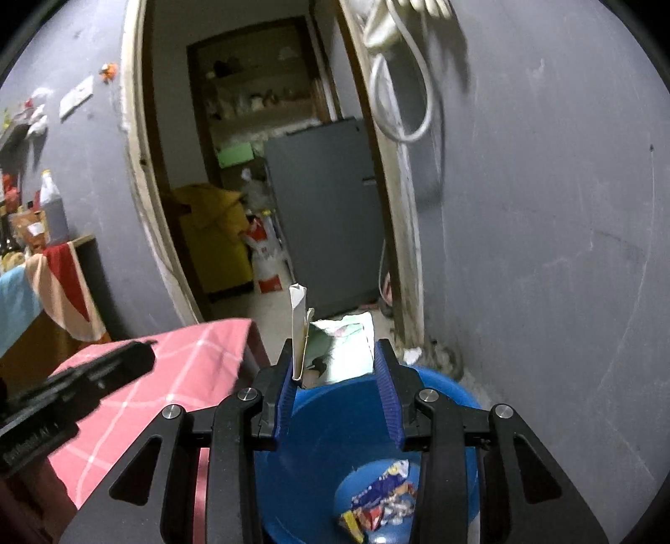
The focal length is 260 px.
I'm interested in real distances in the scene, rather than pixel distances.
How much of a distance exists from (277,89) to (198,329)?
1.876 metres

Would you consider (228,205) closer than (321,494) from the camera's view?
No

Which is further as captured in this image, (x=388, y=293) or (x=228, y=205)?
(x=228, y=205)

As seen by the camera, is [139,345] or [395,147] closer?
[139,345]

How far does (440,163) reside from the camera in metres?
0.622

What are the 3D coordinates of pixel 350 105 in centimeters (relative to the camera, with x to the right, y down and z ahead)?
(10.3, -100.0, 124.2)

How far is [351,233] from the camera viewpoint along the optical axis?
107.9 cm

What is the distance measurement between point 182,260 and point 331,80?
1.508 meters

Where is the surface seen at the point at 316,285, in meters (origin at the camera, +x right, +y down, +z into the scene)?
(-0.070, 0.028, 1.125)

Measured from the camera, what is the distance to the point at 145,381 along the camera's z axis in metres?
0.263

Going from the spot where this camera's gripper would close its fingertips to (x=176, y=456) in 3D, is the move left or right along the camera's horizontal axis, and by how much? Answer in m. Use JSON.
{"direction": "left", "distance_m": 0.042}

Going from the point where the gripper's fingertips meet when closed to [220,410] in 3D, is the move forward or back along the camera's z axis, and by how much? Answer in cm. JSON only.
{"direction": "back", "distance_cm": 6.3}

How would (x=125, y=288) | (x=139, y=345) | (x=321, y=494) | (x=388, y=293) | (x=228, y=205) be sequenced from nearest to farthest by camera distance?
(x=139, y=345)
(x=321, y=494)
(x=125, y=288)
(x=388, y=293)
(x=228, y=205)

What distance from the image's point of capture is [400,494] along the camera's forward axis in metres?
0.322

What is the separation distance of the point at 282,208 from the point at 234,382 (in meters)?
0.805

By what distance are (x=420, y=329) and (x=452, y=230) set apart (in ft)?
1.212

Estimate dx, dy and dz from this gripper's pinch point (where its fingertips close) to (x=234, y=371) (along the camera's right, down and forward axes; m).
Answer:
(-0.124, 0.081, 0.164)

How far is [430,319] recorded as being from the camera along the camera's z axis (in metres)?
0.858

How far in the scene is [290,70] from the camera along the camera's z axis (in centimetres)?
143.7

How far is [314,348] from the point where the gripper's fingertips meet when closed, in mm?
14

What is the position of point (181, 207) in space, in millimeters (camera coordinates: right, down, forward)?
(-969, -456, 1405)

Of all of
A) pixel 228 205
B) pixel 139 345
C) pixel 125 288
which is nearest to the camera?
pixel 139 345

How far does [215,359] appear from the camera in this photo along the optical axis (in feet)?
0.949

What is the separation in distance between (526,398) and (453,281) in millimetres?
421

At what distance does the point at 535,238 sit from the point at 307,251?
2.769ft

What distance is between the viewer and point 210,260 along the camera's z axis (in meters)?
1.543

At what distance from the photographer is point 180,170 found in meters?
1.504
